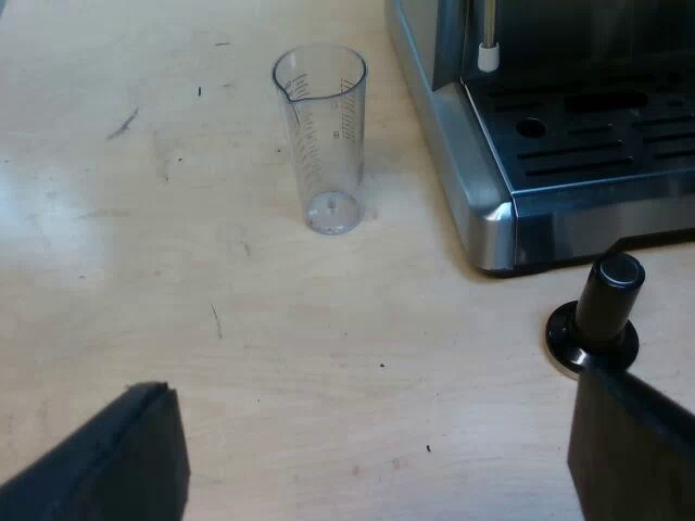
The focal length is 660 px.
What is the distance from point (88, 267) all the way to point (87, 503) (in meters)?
0.372

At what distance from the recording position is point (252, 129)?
51.0cm

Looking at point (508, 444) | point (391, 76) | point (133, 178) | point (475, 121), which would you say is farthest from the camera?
point (391, 76)

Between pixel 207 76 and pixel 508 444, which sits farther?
pixel 207 76

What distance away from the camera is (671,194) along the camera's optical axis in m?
0.381

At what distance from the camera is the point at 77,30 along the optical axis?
607 mm

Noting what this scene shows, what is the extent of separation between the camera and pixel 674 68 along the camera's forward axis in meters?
0.448

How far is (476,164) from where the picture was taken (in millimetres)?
398

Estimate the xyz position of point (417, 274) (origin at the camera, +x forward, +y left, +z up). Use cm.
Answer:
(41.6, -3.9, 0.2)

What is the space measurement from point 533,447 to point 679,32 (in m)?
0.301

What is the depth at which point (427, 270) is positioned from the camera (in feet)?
1.367

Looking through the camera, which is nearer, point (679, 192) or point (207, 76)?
point (679, 192)

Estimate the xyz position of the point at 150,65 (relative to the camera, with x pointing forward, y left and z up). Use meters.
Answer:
(0.567, 0.176, 0.181)

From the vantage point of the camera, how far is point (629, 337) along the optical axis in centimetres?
36.8

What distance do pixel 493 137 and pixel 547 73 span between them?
77 millimetres

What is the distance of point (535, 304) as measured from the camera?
39.8cm

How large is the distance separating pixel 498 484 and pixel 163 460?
25.5 centimetres
